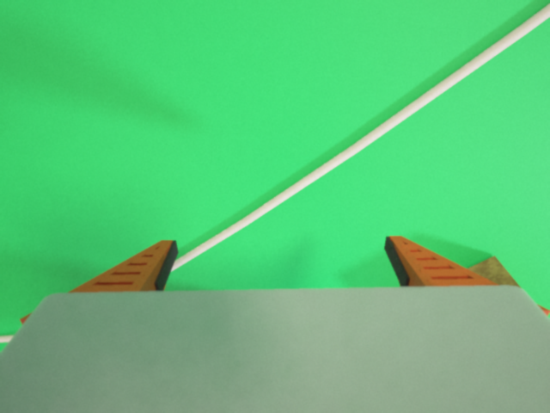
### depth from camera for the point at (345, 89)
Close to 15.9 centimeters.

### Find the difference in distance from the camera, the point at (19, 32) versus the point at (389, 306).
Around 8.0 centimeters, I think.

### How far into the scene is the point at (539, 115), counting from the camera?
16.2 centimeters or so.

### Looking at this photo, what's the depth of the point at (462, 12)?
The camera is 14.3 centimeters from the point at (462, 12).

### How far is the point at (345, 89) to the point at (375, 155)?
Around 3.6 centimeters.

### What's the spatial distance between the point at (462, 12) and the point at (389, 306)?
Roughly 13.2 centimeters in a straight line.

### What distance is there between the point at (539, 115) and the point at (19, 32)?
About 23.2 centimeters.

